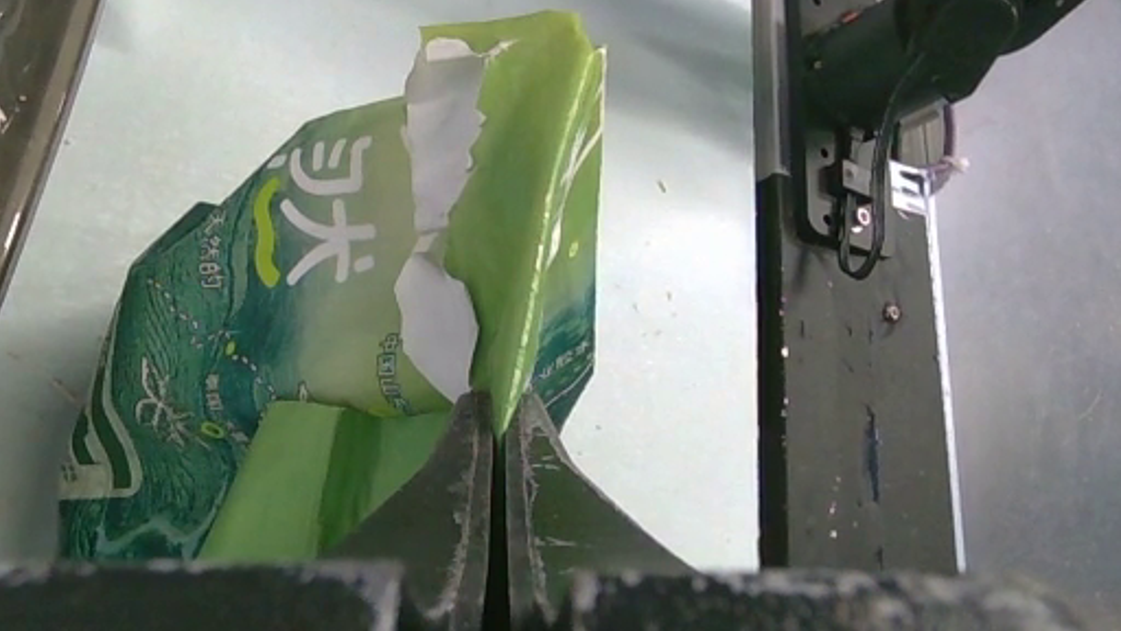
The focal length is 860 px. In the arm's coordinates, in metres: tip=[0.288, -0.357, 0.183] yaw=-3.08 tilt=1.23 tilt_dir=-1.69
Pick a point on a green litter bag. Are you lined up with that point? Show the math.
Green litter bag: pixel (399, 264)
Where the gripper would land if lowered straight down: (496, 393)
Gap right in the image ~ -0.015 m
Gap up in the image ~ 0.025 m
Image right, in the arm's axes = (cos(yaw), sin(yaw)) = (cos(-3.08), sin(-3.08)) = (-0.998, -0.062)
Image up, in the arm's axes = (-sin(yaw), cos(yaw)) = (0.062, -0.998)
Move = gap right * image right + gap up * image up = -0.015 * (-0.998, -0.062) + 0.025 * (0.062, -0.998) = (0.017, -0.024) m
New position = tip + move = (0.288, -0.357) + (0.017, -0.024) = (0.305, -0.381) m
Length of the move = sqrt(0.017**2 + (-0.024)**2) = 0.029 m
Lined up (within 0.02 m)? 0.029 >= 0.02, so no
